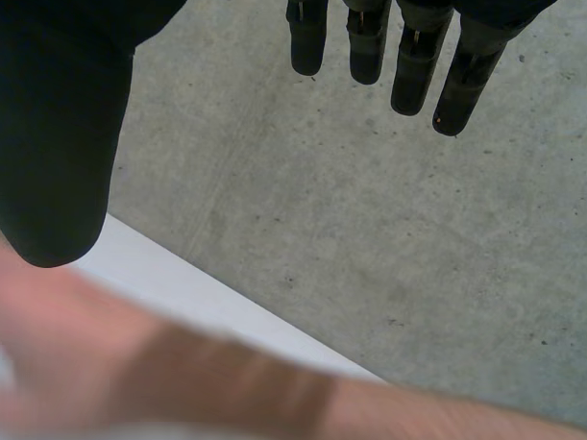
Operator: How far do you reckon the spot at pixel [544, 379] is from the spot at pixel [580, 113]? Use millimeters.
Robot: 449 millimeters.
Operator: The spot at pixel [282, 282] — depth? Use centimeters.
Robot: 73.7 centimeters.
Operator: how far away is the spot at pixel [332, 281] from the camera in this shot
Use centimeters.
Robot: 71.6 centimeters.
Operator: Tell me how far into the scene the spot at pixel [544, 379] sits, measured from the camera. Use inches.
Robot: 25.8 inches.
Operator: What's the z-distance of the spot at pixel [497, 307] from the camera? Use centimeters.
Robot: 65.7 centimeters.
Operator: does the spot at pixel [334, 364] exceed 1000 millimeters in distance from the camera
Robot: No.
